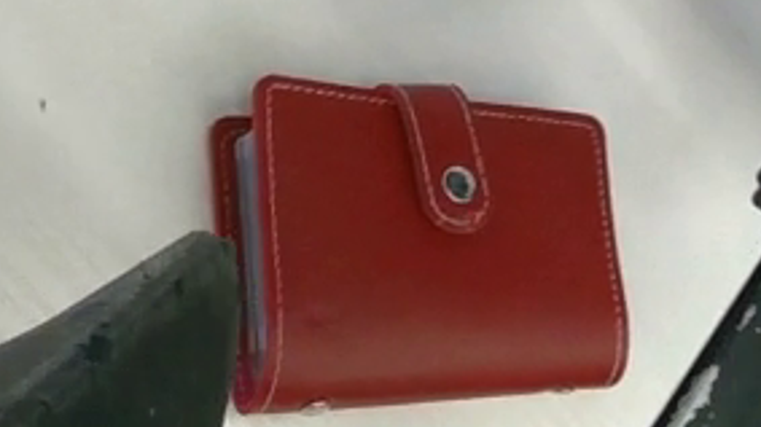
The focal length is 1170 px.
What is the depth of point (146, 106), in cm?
27.6
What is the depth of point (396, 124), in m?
0.29
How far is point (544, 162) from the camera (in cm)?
31.3
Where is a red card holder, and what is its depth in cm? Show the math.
Position in the image: (434, 256)
Opposite edges: (405, 86), (431, 399)
Size in the image = sqrt((431 - 405)^2 + (399 - 86)^2) = 314 px
True size ≈ 7.7 cm
Distance from the camera = focal length * true size / size in the image = 1170 * 7.7 / 314 = 28.7 cm
